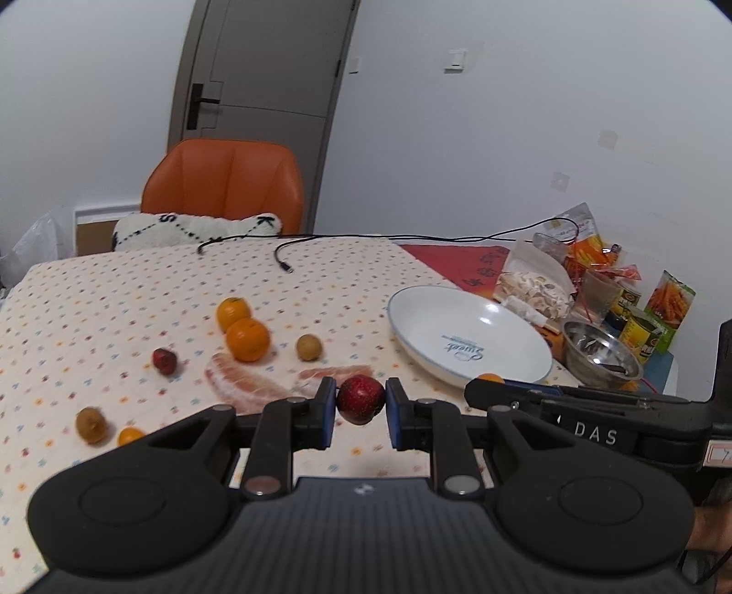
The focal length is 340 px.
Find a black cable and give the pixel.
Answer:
(285, 266)

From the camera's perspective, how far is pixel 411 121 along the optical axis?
1.272 metres

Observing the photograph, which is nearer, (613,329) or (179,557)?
(179,557)

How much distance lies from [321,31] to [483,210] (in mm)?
1374

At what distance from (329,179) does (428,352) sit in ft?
5.460

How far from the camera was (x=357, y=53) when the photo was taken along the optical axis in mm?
1478

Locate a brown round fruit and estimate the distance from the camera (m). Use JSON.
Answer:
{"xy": [309, 347], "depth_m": 0.328}

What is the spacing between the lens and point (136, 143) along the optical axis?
4.016 ft

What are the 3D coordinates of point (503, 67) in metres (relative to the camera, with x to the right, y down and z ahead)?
(0.475, -0.808, 0.874)

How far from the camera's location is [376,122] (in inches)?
56.99

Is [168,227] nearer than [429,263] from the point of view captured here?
No

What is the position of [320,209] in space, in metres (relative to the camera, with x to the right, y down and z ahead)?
(-0.252, -0.566, 1.938)

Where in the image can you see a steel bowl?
(600,357)

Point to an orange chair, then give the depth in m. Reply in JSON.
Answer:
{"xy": [224, 182], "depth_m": 0.905}

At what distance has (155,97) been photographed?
1.161 meters

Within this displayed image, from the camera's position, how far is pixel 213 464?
70 millimetres

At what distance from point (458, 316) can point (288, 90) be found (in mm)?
1654

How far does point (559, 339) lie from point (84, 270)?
0.763 m

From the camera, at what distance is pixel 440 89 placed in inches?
43.80

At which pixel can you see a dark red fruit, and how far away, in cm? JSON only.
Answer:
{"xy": [361, 399], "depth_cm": 14.1}

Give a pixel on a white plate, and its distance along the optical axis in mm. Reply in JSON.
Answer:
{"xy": [466, 341], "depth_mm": 422}

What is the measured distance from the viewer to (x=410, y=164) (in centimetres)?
131.5

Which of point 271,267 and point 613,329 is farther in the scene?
point 613,329
